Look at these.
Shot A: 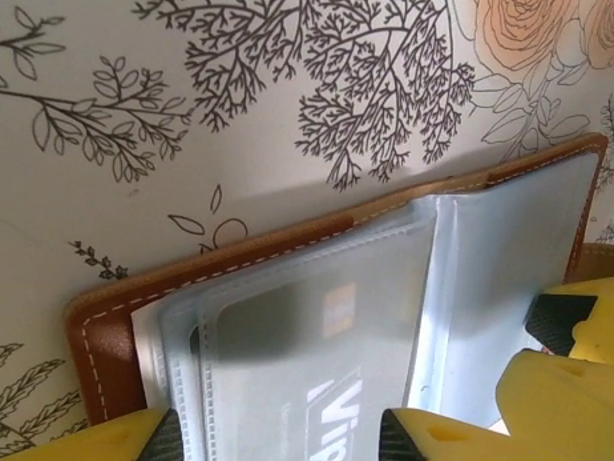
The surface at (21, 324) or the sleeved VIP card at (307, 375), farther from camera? The sleeved VIP card at (307, 375).
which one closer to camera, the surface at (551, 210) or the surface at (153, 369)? The surface at (153, 369).
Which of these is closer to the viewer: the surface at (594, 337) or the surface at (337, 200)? The surface at (337, 200).
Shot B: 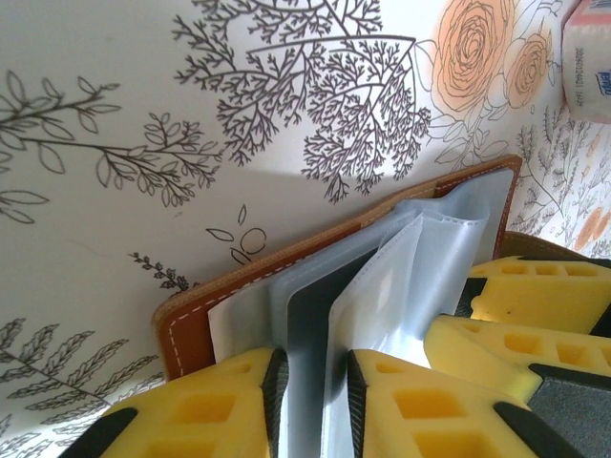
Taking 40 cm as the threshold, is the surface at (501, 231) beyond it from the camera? No.
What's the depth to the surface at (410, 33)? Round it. 10 cm.
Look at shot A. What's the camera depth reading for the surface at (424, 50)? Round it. 11 cm.
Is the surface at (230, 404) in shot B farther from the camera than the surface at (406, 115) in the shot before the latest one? No.
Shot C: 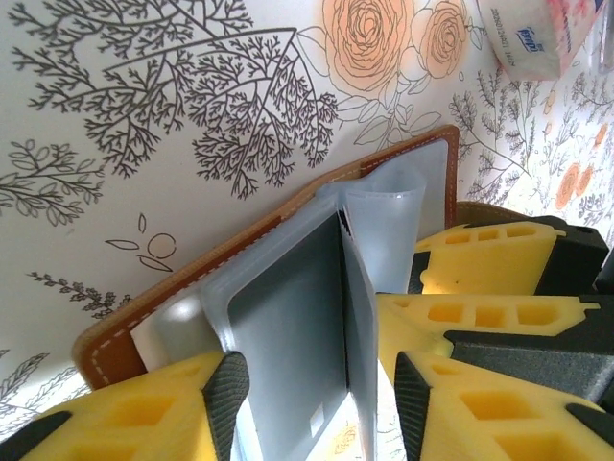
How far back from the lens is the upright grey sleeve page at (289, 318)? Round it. 11 cm.
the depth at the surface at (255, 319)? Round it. 10 cm.
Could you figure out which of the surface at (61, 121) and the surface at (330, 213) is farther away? The surface at (330, 213).
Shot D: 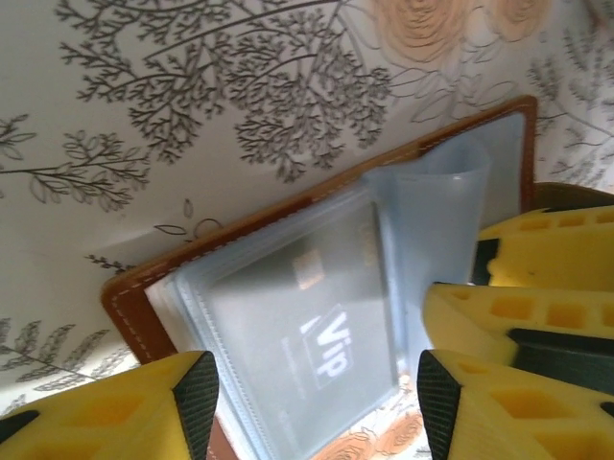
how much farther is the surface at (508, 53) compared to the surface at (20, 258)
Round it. 5 cm.
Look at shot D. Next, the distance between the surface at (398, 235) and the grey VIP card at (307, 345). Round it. 5 cm.
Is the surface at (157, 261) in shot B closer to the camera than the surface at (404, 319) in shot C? Yes.
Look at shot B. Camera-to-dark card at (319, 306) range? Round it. 10 cm.
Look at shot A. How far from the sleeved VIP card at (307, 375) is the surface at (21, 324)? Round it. 6 cm.
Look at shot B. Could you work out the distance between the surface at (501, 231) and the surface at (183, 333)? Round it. 15 cm.
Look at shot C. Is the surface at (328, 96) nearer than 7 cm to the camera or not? No.
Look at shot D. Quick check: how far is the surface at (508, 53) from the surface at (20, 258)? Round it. 16 cm.
